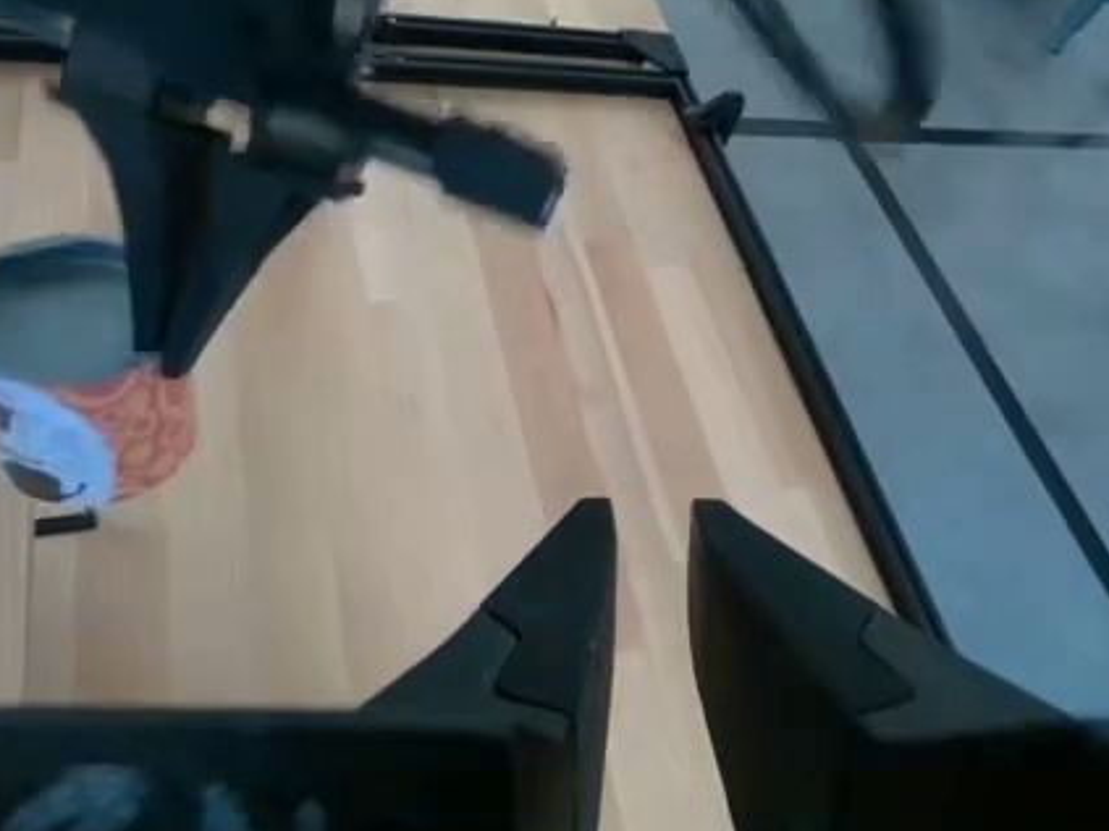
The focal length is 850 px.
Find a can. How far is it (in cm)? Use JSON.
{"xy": [87, 415], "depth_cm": 23.4}
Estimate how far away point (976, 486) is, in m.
1.845
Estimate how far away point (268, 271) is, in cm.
62.2
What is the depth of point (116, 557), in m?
0.488
